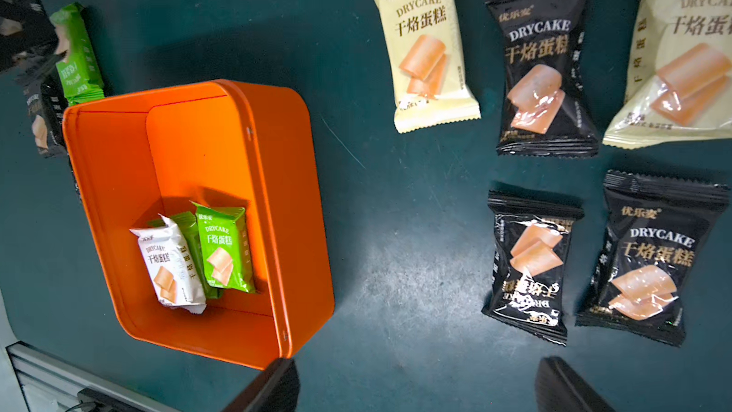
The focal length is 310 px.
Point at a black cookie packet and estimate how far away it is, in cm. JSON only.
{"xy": [664, 213], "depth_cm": 15.7}
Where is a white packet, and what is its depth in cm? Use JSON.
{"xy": [178, 289], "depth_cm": 27.4}
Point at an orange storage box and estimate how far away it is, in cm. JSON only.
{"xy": [212, 144], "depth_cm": 27.2}
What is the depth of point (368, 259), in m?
0.24
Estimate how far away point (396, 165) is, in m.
0.22
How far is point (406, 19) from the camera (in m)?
0.18
